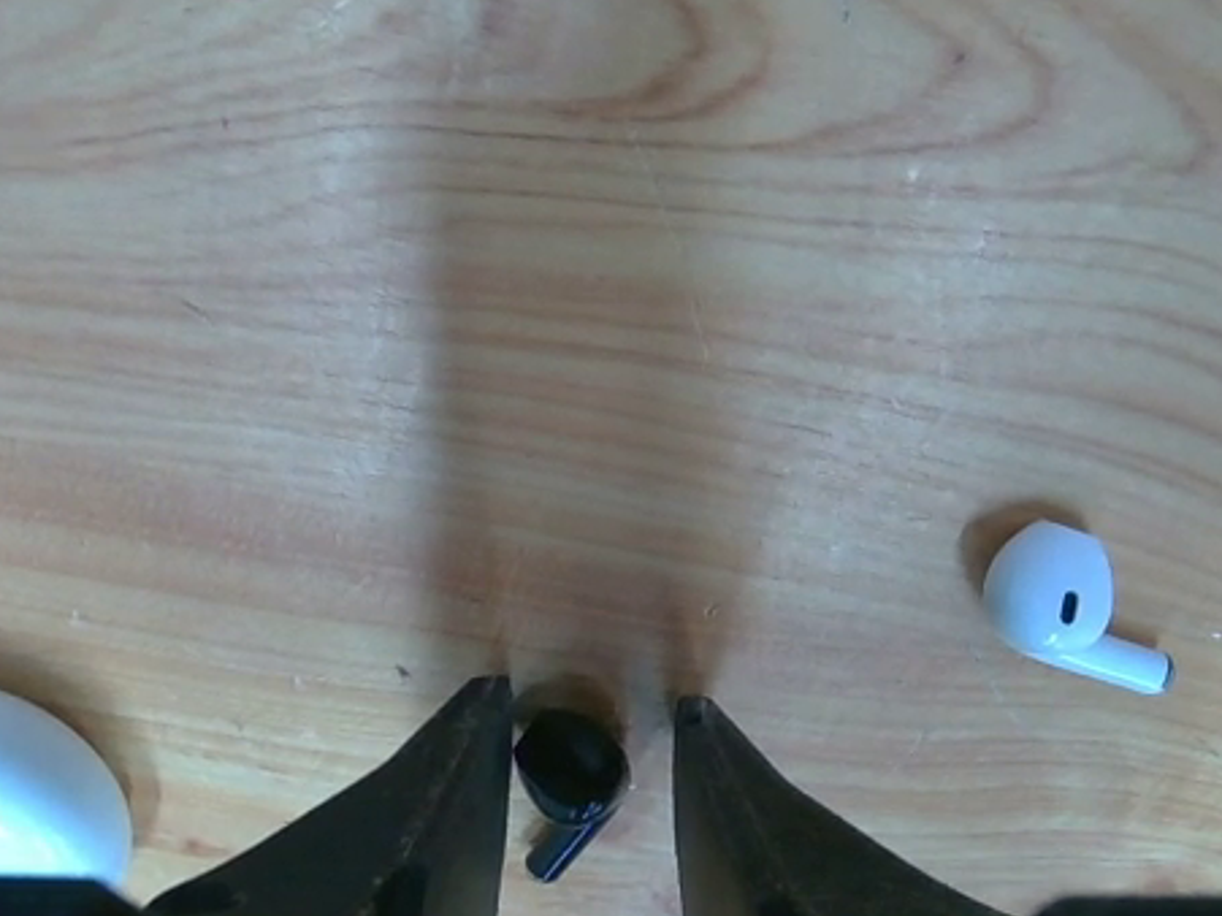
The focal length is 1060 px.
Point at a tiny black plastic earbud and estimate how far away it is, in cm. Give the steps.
Position in the image: (573, 771)
Edges: (528, 797), (628, 784)
Apparent size = √((628 − 528)² + (797 − 784)²) = 101 px
True size ≈ 1.4 cm
Depth = focal length × true size / apparent size = 1060 × 1.4 / 101 = 14.7 cm
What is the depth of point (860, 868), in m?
0.083
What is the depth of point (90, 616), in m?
0.145
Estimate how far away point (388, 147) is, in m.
0.112
